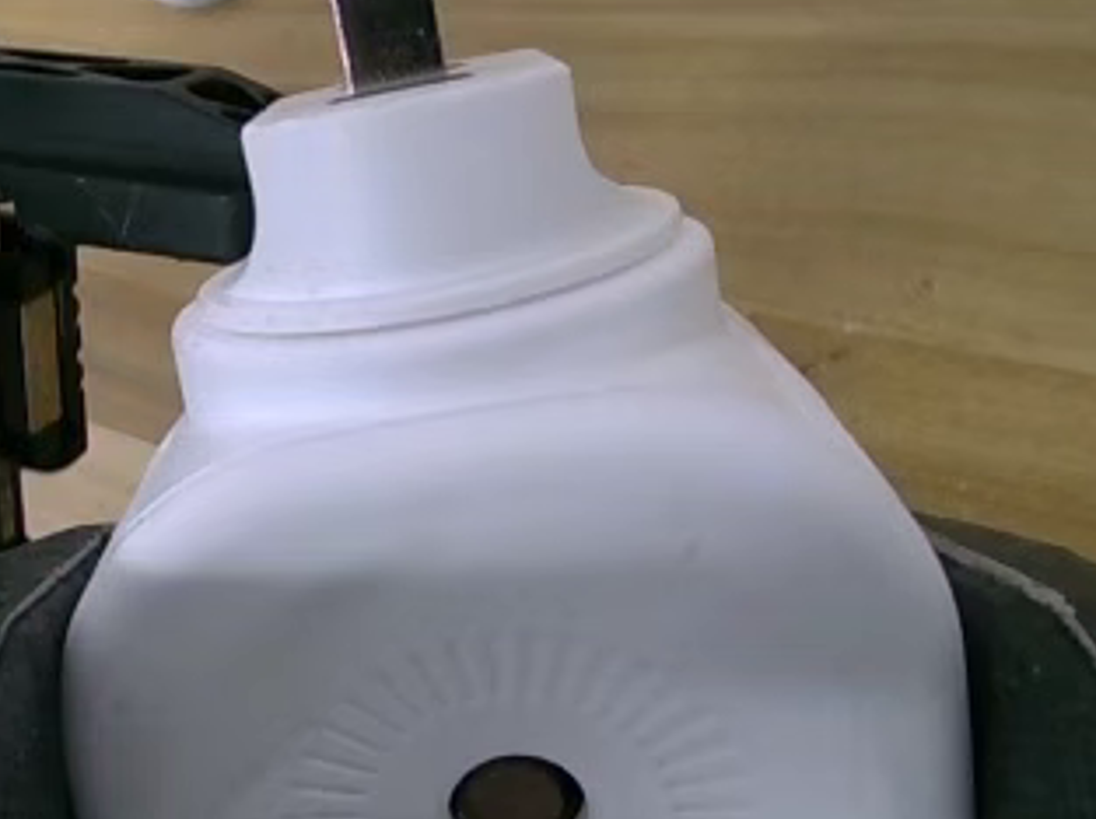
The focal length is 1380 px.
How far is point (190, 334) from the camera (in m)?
0.088
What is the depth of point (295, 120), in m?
0.082
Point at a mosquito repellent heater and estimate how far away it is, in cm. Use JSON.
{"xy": [519, 768], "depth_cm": 8.5}
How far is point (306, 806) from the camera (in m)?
0.085
